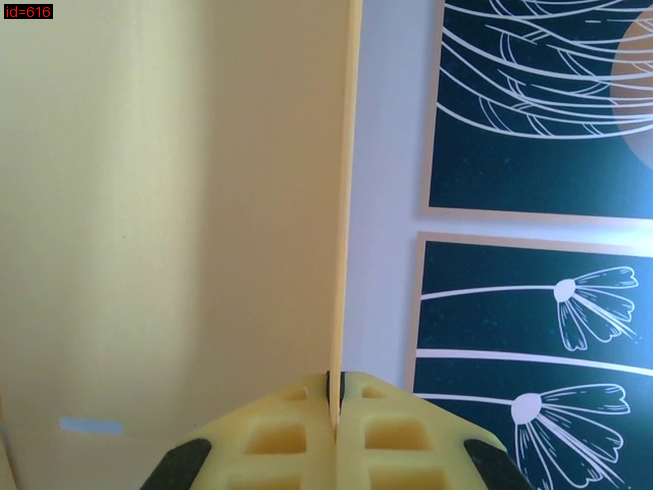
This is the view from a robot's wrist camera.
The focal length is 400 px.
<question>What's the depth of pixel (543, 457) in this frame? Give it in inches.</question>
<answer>18.8 inches</answer>
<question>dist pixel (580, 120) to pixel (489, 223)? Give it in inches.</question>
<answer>6.2 inches</answer>
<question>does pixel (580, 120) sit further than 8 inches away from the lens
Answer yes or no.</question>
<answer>yes</answer>
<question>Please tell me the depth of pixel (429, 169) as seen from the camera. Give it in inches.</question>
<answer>20.2 inches</answer>
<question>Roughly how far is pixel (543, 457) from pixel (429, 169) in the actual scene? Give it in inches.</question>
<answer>14.8 inches</answer>
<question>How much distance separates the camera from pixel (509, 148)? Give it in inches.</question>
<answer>19.3 inches</answer>
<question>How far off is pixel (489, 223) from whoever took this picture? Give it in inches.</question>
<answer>19.5 inches</answer>
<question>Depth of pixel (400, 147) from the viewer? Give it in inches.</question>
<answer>20.5 inches</answer>
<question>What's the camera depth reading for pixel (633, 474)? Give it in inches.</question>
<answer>17.9 inches</answer>
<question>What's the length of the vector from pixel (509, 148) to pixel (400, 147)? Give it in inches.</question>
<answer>5.2 inches</answer>
